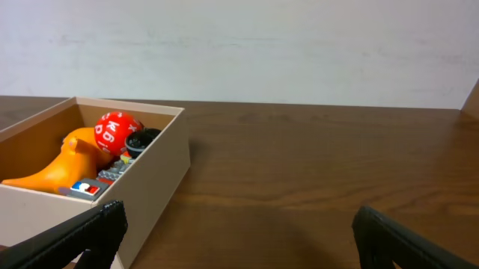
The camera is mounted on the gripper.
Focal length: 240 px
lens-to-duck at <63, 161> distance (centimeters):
28.4
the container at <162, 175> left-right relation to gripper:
left
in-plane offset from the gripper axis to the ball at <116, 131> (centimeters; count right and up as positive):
-16.0, -5.8
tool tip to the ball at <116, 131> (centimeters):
27.6
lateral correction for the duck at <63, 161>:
left
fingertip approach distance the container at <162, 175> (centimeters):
17.5
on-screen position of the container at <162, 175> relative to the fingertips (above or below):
above
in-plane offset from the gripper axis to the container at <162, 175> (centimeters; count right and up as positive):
-9.3, -9.9
